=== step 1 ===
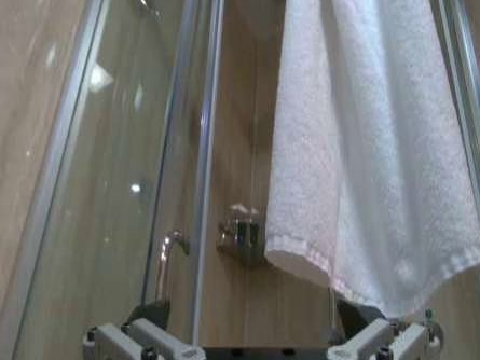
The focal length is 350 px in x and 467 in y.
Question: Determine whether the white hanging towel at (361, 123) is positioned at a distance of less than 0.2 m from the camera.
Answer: no

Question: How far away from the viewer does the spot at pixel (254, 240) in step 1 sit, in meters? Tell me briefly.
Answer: Close to 1.35 m.

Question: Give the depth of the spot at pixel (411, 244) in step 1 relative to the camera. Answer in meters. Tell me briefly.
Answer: Maybe 0.39 m.

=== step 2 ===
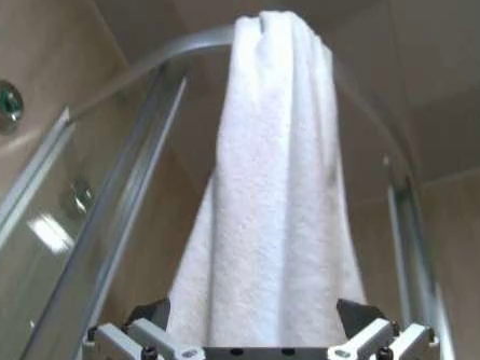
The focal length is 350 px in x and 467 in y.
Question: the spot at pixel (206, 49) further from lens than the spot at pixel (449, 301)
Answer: no

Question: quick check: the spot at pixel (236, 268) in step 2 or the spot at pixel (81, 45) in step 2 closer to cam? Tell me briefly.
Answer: Closer: the spot at pixel (236, 268) in step 2

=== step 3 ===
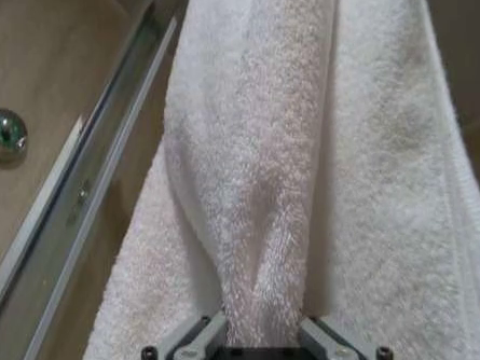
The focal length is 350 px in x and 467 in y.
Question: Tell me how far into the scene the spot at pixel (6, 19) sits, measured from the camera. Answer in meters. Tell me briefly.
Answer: Depth: 0.85 m.

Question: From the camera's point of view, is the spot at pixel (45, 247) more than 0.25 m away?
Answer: yes

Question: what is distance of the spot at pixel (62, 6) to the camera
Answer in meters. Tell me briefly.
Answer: The depth is 0.97 m.

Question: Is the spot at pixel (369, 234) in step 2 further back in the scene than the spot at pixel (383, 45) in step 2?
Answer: yes

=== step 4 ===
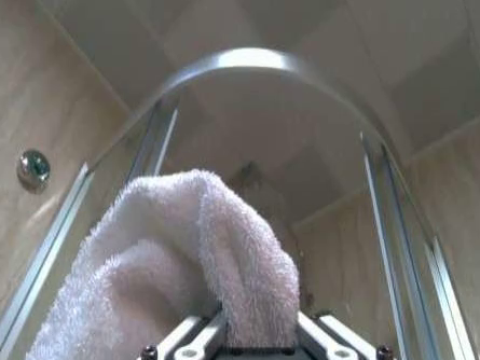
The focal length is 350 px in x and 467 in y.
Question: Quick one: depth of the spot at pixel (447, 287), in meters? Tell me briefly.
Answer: I'd estimate 1.06 m.

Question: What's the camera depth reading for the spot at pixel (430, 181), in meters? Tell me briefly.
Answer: It's 1.34 m away.

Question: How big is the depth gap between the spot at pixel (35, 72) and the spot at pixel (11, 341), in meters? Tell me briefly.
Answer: 0.36 m more distance.

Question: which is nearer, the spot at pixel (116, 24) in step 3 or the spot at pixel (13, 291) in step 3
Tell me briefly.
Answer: The spot at pixel (13, 291) in step 3 is in front.

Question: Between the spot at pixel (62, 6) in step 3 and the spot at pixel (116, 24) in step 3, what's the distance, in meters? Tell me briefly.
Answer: The distance is about 0.15 m.

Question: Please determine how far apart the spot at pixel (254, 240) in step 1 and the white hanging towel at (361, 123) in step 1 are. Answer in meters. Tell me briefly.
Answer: Approximately 0.92 m.

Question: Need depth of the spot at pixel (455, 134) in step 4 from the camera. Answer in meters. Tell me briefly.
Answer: Around 1.37 m.

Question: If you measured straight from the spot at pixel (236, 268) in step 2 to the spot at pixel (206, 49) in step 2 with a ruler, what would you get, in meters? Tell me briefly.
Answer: Around 0.53 m, point to point.

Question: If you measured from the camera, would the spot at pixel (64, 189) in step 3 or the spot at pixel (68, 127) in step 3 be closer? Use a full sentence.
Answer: The spot at pixel (64, 189) in step 3 is nearer the lens.

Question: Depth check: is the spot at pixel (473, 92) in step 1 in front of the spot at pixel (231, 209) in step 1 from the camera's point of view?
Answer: yes

